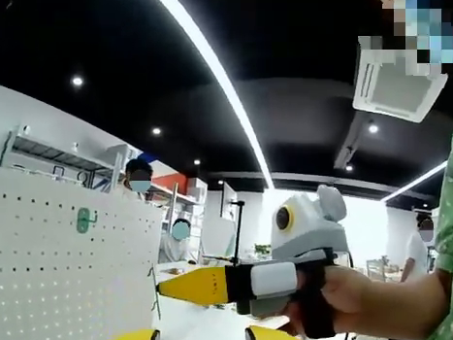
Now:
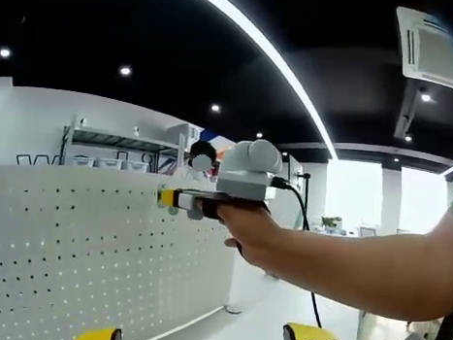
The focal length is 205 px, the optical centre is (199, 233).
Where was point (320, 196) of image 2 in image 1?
[253, 224]
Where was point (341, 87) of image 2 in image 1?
[286, 119]
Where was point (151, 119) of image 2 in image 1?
[93, 137]
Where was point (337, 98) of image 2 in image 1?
[279, 129]
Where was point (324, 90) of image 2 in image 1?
[268, 121]
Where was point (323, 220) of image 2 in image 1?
[256, 247]
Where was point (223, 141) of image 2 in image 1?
[160, 165]
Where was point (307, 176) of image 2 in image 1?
[242, 203]
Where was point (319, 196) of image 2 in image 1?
[252, 224]
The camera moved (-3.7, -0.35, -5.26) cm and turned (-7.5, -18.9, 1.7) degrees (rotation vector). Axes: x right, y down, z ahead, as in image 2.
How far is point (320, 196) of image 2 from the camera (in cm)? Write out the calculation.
In image 1: (253, 224)
Lens distortion: too large to triangulate
Estimated depth ≈ 470.4 cm
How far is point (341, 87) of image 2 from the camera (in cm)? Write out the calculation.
In image 1: (286, 119)
Lens distortion: too large to triangulate
Estimated depth ≈ 183.0 cm
